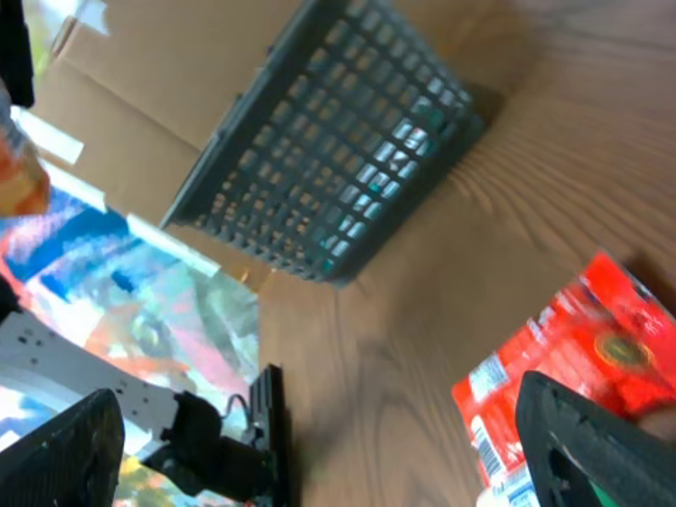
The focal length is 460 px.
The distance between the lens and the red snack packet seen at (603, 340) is 28.3 centimetres.
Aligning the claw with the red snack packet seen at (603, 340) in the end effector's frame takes 18.4 centimetres to the right and 9.7 centimetres down.
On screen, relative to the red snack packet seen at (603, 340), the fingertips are lower.
